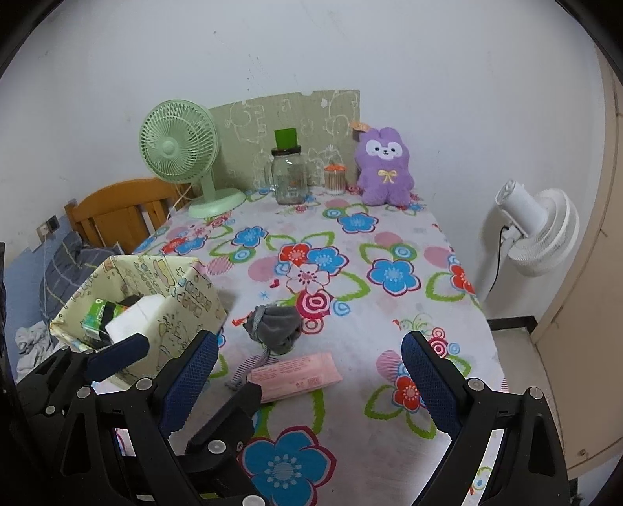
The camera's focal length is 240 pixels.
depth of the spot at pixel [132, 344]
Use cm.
I'd estimate 12.6 cm.

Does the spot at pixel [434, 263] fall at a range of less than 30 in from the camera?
Yep.

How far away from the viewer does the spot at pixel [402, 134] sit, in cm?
Looks like 58.1 cm.

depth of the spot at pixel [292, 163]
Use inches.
Around 21.3 in.

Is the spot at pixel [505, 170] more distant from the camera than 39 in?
Nope.

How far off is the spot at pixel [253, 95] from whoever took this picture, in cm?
It's about 56.8 cm away.

